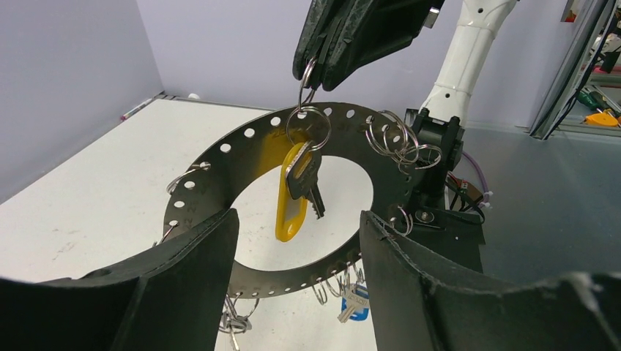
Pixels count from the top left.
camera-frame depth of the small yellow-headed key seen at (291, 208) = 14.7 cm
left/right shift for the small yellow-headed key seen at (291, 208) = 0.3 cm to the left
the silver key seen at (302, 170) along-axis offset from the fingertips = 0.8 cm
